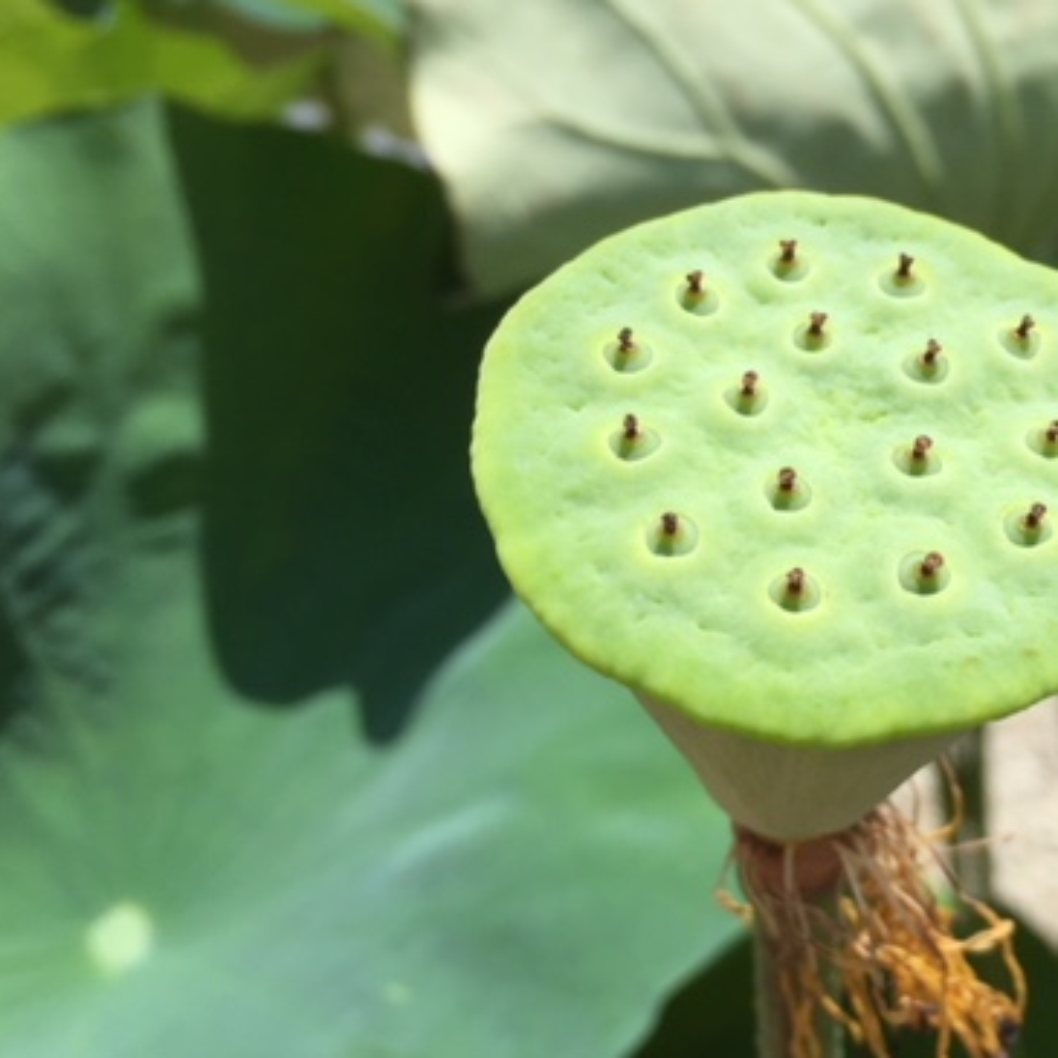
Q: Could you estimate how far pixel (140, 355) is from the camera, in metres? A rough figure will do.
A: 0.57
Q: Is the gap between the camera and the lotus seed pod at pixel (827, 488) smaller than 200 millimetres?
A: No.
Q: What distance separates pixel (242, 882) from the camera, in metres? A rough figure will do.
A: 0.55
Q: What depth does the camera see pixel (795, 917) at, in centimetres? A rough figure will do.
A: 37
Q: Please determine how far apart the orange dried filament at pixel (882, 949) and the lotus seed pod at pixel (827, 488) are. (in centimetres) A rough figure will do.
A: 7
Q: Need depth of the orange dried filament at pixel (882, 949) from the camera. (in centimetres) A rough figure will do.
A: 38
